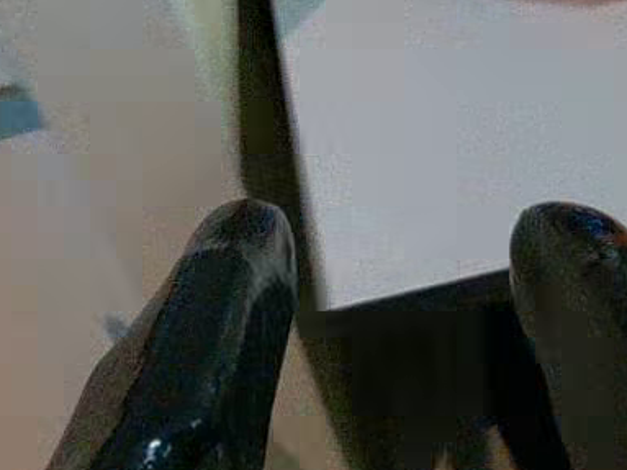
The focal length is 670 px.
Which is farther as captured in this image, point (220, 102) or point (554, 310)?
point (220, 102)

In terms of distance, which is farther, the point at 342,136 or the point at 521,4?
the point at 521,4

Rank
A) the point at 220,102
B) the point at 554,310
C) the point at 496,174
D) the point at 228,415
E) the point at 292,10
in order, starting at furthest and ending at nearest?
the point at 292,10
the point at 220,102
the point at 496,174
the point at 554,310
the point at 228,415

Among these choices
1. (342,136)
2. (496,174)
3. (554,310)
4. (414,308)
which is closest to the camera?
(554,310)

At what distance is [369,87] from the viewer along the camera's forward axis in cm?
36.9

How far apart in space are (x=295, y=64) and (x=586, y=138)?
186 mm

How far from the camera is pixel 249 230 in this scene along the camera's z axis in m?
0.087

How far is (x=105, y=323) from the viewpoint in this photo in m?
0.489

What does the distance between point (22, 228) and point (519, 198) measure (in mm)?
310

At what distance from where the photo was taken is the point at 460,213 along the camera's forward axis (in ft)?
0.900

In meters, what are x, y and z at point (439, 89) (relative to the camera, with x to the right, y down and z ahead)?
(0.069, -0.079, 0.353)

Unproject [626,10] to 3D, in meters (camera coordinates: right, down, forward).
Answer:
(0.189, -0.135, 0.377)

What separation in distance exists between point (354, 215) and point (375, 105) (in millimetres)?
90

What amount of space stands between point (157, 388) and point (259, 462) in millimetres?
23

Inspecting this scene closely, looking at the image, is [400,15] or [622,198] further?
[400,15]

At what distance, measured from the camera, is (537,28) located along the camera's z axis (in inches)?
15.14

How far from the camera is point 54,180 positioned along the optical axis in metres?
0.406

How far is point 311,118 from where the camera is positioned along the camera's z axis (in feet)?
1.157

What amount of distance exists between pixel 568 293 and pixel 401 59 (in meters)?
0.328

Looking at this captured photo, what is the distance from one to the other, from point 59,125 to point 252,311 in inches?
13.32

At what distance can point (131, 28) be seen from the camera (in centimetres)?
34.0

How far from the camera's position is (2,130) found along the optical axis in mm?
381

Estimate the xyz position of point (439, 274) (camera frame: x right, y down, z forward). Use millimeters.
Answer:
(48, 15, 251)
